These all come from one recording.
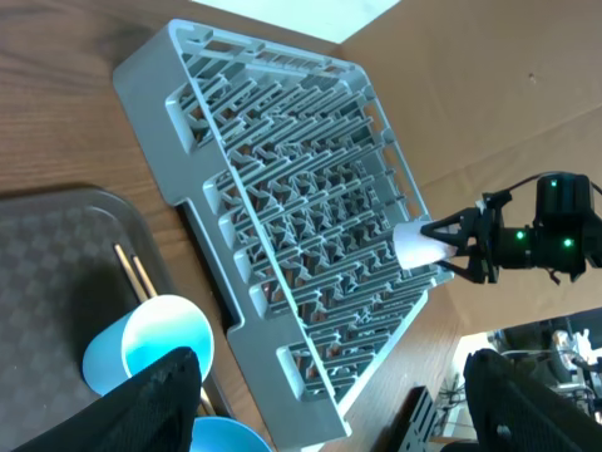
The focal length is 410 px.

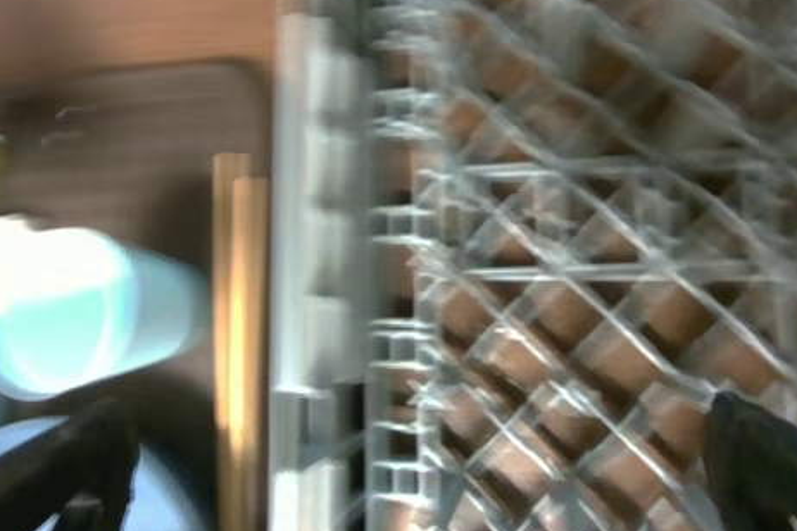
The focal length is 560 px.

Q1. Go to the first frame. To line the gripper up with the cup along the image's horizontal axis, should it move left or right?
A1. left

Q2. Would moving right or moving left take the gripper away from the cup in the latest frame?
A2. right

